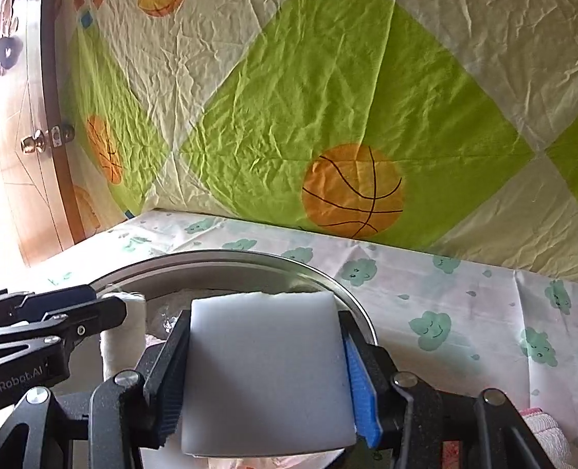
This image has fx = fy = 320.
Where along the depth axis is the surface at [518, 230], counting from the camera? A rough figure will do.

Around 348 millimeters.

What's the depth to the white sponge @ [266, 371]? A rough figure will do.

Somewhere near 94 millimeters.

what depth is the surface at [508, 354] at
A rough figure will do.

Close to 235 millimeters.

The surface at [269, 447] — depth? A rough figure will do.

The camera is 79 millimeters from the surface at [269, 447].

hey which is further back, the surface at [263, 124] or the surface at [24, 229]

The surface at [24, 229] sits farther back.

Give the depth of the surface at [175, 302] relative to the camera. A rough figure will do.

It's roughly 298 millimeters from the lens.

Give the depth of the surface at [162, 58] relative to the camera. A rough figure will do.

450 millimeters.

